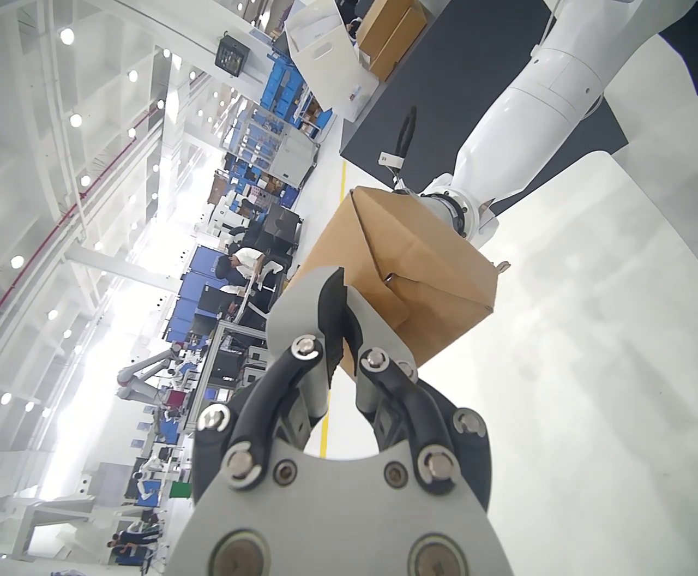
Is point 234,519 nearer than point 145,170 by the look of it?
Yes

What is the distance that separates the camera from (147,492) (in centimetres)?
539.1

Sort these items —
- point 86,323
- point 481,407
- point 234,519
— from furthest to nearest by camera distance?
point 86,323, point 481,407, point 234,519

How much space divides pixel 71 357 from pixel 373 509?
9.06 m

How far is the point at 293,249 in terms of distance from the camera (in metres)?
4.98

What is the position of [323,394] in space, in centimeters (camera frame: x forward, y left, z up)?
(9.4, 0.6, -3.7)

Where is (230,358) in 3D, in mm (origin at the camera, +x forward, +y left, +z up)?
(3668, 1556, -943)

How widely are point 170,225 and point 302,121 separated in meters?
4.67

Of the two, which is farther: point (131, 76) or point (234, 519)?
point (131, 76)

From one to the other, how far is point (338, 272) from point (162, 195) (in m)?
9.09

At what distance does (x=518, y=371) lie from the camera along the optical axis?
1.460 feet

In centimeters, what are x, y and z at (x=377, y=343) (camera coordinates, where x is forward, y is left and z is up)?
(9.6, -1.4, -1.9)

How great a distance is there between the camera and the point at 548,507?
0.34 m

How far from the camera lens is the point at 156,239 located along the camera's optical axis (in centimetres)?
719.2

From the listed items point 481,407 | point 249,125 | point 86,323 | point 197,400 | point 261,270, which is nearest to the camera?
point 481,407

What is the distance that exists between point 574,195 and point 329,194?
3998 mm

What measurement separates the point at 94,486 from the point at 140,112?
359.85 inches

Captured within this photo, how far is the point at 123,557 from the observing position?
5.19 m

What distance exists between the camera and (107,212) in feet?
21.27

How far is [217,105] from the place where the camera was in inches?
265.29

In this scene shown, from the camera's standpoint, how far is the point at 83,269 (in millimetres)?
6124

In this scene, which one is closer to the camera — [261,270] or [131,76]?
[261,270]

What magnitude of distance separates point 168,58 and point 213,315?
6919 mm
